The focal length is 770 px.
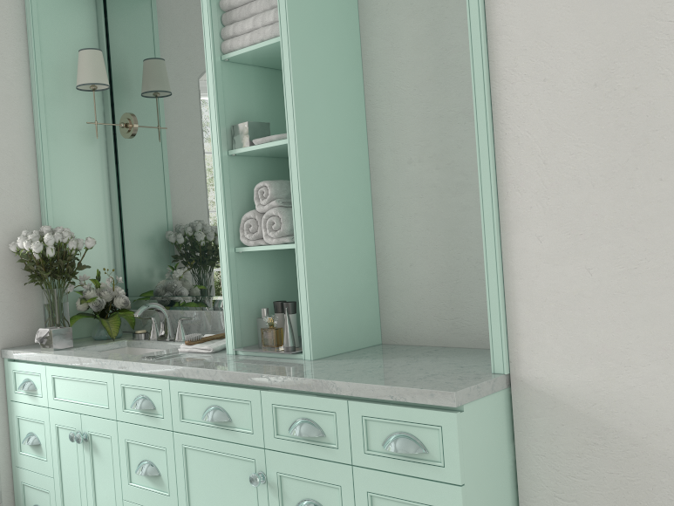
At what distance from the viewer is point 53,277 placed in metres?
3.98

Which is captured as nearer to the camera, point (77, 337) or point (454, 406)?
point (454, 406)

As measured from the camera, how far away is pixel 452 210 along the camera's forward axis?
3.04 meters

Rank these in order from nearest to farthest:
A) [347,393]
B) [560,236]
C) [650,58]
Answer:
[650,58]
[560,236]
[347,393]

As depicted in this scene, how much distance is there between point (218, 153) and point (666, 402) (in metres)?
1.96

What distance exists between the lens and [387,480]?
2.40m

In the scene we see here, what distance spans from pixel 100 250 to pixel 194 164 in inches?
35.2

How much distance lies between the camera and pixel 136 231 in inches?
173

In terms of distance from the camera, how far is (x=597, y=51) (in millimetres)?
2214

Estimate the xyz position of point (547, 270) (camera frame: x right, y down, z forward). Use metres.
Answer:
(0.63, 0.05, 2.35)

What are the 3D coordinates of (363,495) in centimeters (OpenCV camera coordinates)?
(8, 77, 247)

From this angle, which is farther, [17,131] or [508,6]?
[17,131]

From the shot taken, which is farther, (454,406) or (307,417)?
(307,417)

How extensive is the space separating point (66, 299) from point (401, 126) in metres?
2.06

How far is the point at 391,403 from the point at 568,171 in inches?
34.6

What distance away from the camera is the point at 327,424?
2563 millimetres

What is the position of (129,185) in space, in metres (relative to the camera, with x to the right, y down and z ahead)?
(-1.20, -0.39, 4.42)

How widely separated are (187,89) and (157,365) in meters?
1.60

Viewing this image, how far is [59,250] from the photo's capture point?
13.3ft

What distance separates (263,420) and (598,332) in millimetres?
1183

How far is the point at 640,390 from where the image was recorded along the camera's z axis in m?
2.19

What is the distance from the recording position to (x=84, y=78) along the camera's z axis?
13.6ft

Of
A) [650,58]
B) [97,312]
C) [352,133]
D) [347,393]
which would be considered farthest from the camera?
[97,312]
